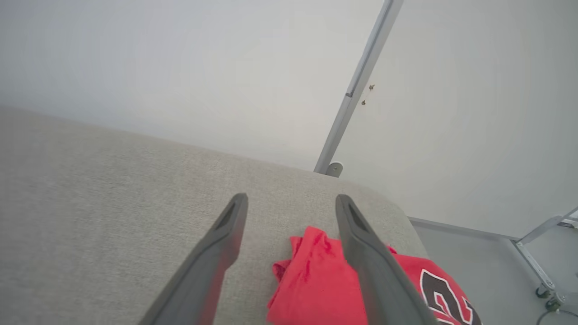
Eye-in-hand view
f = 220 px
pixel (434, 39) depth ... 48.0 cm
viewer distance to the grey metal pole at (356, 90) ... 49.9 cm
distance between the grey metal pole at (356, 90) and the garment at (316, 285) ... 42.5 cm
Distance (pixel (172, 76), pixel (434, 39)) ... 56.4 cm
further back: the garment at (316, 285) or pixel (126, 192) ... Pixel (126, 192)
